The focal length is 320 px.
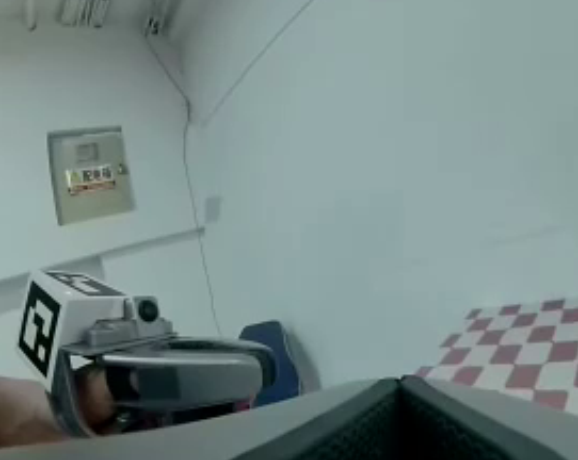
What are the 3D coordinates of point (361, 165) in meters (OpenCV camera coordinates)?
(0.260, -0.243, 1.165)

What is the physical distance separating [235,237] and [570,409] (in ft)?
6.213

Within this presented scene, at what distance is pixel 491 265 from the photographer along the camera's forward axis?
32.94 inches

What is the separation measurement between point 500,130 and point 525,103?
10.7 centimetres

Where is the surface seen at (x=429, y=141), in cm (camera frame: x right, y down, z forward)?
(42.8, -28.4, 91.9)

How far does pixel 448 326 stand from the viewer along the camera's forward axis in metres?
1.009

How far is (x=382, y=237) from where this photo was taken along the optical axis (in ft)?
3.795

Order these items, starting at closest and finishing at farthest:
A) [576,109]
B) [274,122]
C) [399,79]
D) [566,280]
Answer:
1. [576,109]
2. [566,280]
3. [399,79]
4. [274,122]

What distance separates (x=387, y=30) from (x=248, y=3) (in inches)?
37.66

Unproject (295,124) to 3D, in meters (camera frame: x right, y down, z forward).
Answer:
(0.014, -0.464, 1.416)

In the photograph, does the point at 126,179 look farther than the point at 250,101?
Yes

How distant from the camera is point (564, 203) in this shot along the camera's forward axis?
0.630 meters

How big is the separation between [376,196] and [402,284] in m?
0.342

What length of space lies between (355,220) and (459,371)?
732 millimetres

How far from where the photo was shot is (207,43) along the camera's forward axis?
1941mm

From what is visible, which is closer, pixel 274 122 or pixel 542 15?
pixel 542 15

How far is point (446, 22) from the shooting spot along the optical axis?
0.783m

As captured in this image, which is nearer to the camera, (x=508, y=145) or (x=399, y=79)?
(x=508, y=145)

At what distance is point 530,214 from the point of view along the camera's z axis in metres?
0.712

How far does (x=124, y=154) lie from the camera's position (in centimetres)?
205.0

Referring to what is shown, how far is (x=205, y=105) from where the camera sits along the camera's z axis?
2067mm

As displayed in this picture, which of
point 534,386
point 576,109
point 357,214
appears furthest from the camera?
point 357,214

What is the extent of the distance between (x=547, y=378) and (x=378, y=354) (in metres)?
0.930
